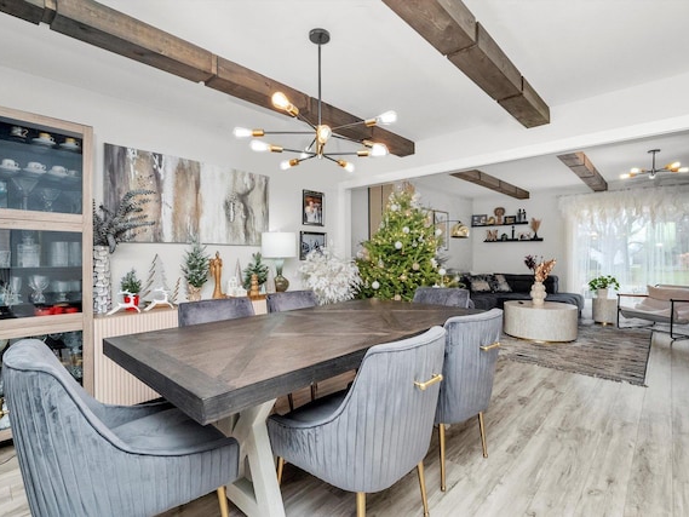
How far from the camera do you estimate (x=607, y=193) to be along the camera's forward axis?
6.25m

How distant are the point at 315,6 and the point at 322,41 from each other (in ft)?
0.96

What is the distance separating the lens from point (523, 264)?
7354 mm

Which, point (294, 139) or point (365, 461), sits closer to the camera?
point (365, 461)

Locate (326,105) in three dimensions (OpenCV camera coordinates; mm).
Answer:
(-154, -1326, 3141)

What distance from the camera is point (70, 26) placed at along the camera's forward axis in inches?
72.6

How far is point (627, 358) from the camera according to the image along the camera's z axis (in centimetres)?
391

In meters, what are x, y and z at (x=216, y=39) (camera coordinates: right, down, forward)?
(-0.78, -1.34, 2.23)

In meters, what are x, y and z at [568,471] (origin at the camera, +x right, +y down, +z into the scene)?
(1.21, 1.15, 1.92)

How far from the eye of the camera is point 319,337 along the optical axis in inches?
70.2

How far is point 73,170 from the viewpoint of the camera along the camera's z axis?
2.50 m

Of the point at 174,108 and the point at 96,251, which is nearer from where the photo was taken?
the point at 96,251

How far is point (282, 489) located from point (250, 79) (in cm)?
257

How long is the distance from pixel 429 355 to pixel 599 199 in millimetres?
6732

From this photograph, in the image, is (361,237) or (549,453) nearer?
(549,453)

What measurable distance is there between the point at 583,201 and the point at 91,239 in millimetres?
7380

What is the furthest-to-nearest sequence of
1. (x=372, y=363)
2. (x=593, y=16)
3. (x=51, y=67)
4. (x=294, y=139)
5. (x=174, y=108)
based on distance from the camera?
1. (x=294, y=139)
2. (x=174, y=108)
3. (x=51, y=67)
4. (x=593, y=16)
5. (x=372, y=363)

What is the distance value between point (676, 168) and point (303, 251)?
4736 mm

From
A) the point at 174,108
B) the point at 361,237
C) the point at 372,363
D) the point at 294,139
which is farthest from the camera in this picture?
the point at 361,237

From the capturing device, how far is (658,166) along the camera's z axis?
5.15 meters

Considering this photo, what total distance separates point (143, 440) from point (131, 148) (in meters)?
2.58

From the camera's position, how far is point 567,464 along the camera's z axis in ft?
6.53

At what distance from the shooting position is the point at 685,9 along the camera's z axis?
1903 millimetres
